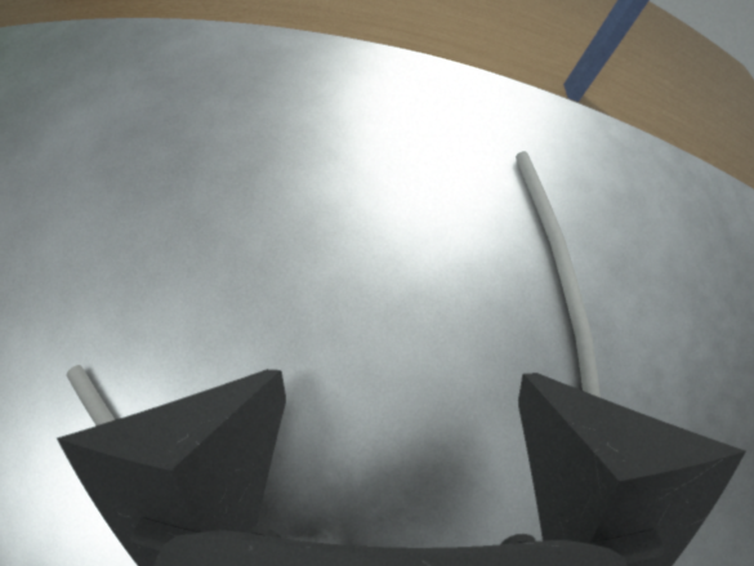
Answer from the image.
Operator: With 0.03 m more along my pointing direction, would I still be short of the surface at (96, 194)?
Robot: yes
Operator: To grab the surface at (96, 194), do I steer left or right? Tell me briefly.
Robot: It's left for the surface at (96, 194).
Operator: Give the distance from the end effector fingertips to the surface at (743, 277). Use m. Tell me briefly.
Robot: 0.239 m away.
Operator: What's the planar correction from the current tool axis to the surface at (99, 315) (m)? Tell me briefly.
Robot: Shift 0.103 m to the left and 0.014 m up.
Operator: Estimate the vertical offset, in the gripper's own frame, from the end-effector axis to the surface at (96, 194). Use m. Tell me briefly.
Robot: Offset is 0.052 m up.
